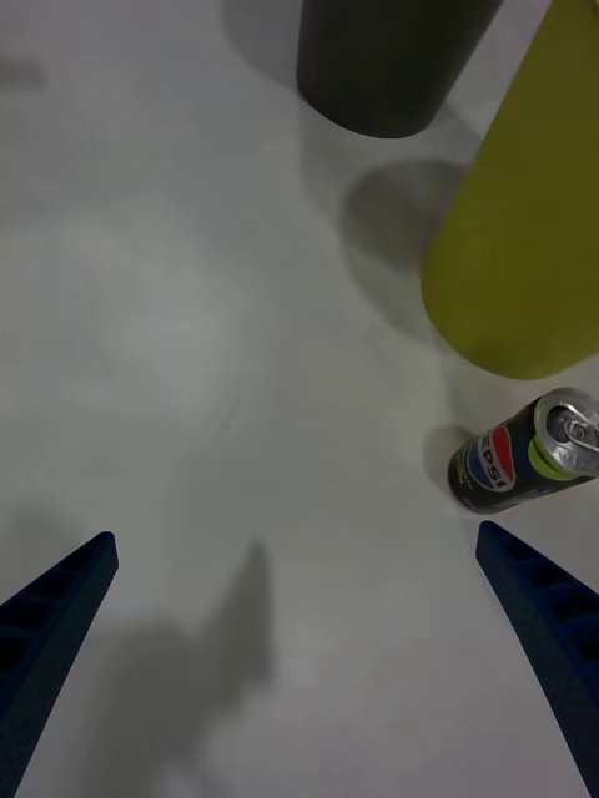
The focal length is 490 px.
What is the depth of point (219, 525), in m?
0.303
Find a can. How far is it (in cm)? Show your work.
Position in the image: (560, 439)
Endpoints: (514, 415), (542, 494)
Apparent size = sqrt((542 - 514)^2 + (494 - 415)^2) = 84 px
Physical size ≈ 4.8 cm
Depth = focal length * physical size / apparent size = 490 * 4.8 / 84 = 28.0 cm
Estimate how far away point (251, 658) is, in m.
0.276
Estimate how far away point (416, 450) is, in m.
0.356
